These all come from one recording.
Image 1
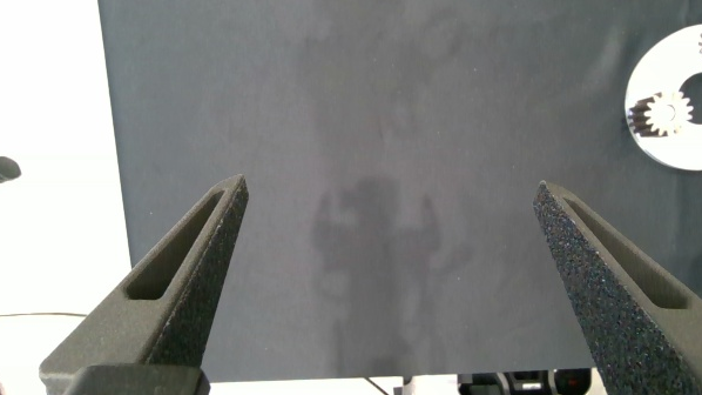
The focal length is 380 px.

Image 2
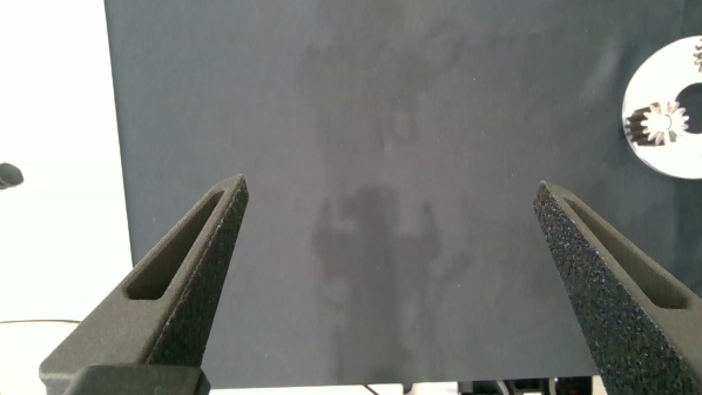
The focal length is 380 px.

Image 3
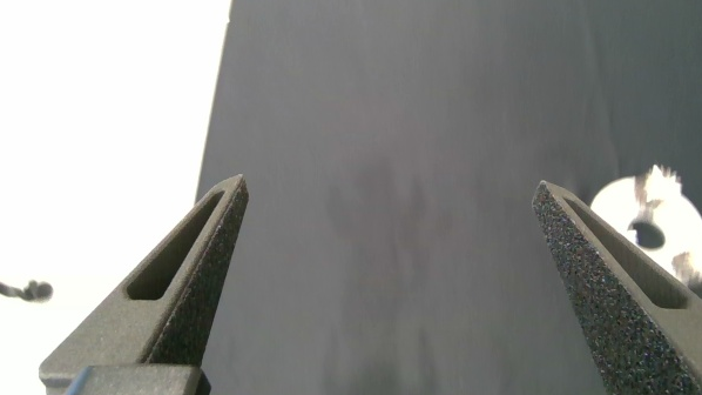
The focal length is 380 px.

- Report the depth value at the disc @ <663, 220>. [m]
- Roughly 0.487m
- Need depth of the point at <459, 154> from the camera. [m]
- Roughly 0.549m
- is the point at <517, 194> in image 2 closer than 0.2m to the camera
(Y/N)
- N
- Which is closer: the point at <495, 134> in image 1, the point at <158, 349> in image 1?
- The point at <158, 349> in image 1
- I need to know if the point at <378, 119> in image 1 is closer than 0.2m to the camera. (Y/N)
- N
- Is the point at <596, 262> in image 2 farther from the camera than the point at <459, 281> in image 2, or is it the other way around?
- The point at <459, 281> in image 2
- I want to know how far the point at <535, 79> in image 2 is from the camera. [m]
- Roughly 0.395m
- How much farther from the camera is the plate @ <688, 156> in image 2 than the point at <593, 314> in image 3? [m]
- 0.292m
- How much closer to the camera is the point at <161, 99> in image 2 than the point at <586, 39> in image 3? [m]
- 0.200m
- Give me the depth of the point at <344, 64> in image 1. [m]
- Roughly 0.396m
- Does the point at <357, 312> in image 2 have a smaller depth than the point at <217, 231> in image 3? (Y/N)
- N
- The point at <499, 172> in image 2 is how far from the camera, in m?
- Roughly 0.401m
